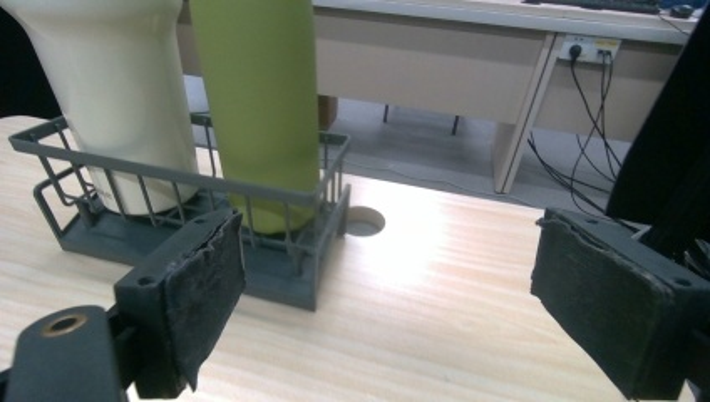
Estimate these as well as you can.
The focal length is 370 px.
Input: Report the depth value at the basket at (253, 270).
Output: The depth is 28.1 centimetres.
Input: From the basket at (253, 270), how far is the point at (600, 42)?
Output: Somewhere around 141.5 centimetres.
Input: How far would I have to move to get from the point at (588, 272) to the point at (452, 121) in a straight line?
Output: It comes to 235.3 centimetres.
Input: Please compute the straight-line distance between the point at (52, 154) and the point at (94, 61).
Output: They're about 8.3 centimetres apart.
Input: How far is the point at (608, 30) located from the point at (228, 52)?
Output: That's roughly 140.6 centimetres.
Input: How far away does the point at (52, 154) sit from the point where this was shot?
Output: I'd estimate 25.0 centimetres.
